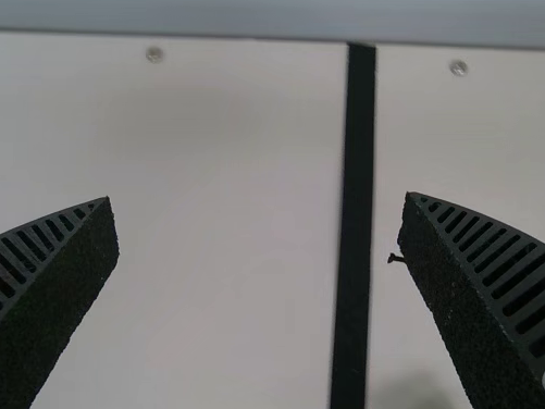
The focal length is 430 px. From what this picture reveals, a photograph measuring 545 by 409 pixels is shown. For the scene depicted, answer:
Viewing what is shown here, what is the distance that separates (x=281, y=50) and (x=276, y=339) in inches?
9.18

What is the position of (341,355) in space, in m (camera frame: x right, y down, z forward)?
(0.046, 0.102, 0.284)

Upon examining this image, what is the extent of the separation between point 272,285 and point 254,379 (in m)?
0.063

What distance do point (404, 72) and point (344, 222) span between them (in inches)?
5.41

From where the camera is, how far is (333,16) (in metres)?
0.384

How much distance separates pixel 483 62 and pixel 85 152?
331mm

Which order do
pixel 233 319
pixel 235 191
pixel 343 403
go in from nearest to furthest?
1. pixel 343 403
2. pixel 233 319
3. pixel 235 191

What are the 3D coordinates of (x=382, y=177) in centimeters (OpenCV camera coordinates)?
(8.3, -2.0, 32.1)

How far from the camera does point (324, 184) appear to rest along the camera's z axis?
32.2cm

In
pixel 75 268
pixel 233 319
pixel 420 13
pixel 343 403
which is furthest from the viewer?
pixel 420 13

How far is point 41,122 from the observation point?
357 mm

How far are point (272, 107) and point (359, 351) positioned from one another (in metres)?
0.197

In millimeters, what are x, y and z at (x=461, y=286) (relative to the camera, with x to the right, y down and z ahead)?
(39, 17, 86)

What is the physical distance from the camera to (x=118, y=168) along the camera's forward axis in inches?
13.34

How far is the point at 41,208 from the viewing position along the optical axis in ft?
1.094

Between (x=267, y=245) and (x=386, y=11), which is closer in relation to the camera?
(x=267, y=245)

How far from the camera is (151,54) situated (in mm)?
370

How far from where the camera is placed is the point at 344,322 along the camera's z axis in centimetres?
29.1

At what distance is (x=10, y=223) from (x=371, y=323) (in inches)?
11.04

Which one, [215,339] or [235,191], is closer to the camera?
[215,339]

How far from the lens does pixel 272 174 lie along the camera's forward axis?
0.328 meters

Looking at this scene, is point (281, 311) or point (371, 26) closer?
point (281, 311)

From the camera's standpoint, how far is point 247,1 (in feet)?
1.245
